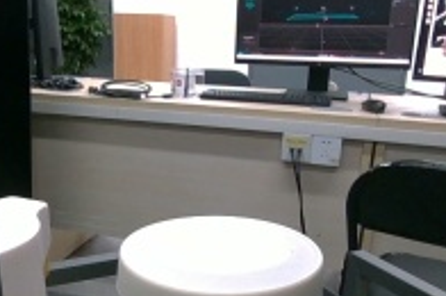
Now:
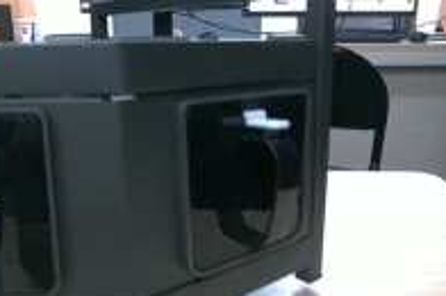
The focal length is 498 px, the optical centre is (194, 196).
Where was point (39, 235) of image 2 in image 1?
out of view
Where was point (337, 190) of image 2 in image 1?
out of view
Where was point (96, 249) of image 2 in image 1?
out of view
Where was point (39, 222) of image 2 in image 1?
out of view
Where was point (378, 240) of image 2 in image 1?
out of view
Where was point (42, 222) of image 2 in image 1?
out of view
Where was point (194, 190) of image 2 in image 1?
out of view
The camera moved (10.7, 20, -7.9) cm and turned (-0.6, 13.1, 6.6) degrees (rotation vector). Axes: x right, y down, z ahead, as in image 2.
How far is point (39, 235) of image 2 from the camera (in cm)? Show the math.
Same point in image 1: out of view, so can't triangulate
Depth by eye: about 19.6 cm
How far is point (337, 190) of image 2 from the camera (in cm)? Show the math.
Same point in image 1: out of view, so can't triangulate
Depth by eye: about 51.2 cm
